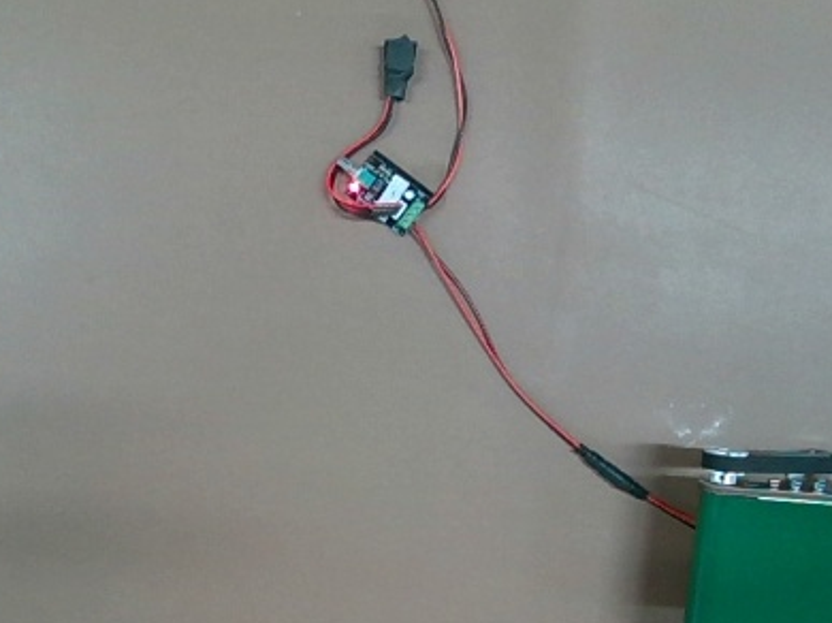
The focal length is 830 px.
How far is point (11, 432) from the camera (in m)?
0.574
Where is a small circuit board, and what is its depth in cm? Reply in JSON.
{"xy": [382, 184], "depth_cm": 54.4}
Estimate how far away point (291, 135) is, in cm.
55.1
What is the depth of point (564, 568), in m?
0.589
